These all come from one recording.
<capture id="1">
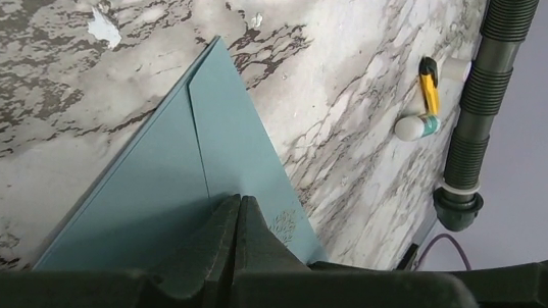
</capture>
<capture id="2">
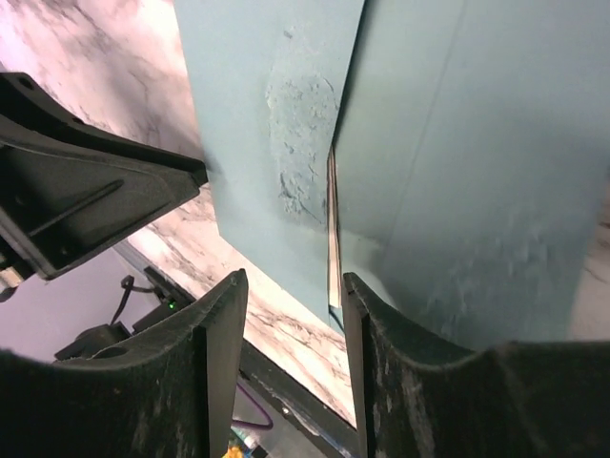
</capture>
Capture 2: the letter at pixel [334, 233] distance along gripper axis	2cm
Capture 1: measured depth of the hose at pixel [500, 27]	44cm
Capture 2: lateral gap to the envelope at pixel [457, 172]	5cm right
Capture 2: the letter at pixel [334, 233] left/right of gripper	right
